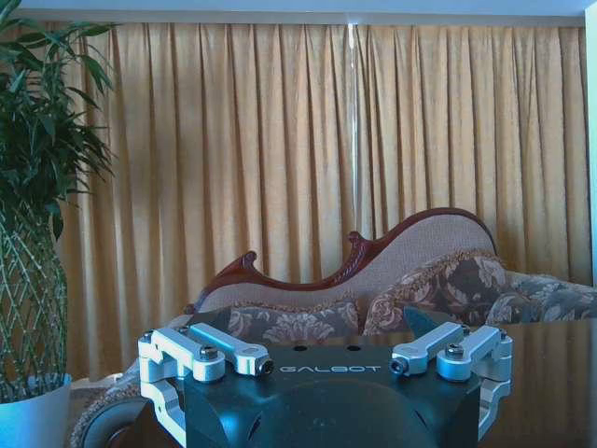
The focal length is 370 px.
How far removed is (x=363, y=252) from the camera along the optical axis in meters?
1.980

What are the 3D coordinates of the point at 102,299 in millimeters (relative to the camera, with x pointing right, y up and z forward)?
(-1253, -447, 2314)

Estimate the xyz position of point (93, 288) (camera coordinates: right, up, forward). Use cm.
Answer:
(-129.7, -37.9, 229.7)

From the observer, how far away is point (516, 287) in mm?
1707

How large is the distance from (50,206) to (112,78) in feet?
3.429

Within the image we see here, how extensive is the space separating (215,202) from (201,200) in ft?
0.279

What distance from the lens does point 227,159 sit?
2.399 metres

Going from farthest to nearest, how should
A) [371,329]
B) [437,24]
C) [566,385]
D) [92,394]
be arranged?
[437,24] > [92,394] > [371,329] > [566,385]

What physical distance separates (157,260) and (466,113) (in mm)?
2344

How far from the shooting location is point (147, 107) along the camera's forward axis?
233.2cm

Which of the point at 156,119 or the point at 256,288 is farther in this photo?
the point at 156,119

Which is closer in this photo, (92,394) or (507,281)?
(507,281)

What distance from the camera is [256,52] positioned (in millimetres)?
2398

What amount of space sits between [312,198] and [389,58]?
111.0cm

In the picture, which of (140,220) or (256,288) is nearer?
(256,288)

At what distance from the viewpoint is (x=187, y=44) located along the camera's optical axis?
234.8 cm

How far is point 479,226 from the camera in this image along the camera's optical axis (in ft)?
6.569

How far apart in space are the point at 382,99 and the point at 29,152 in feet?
6.732

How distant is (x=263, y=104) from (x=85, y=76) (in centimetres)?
111.9

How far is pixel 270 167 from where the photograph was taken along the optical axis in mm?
2419

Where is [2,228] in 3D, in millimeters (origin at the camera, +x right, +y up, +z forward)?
(-1303, 2, 1596)

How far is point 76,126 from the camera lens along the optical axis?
5.734 feet

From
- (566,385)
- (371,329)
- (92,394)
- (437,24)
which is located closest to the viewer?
(566,385)
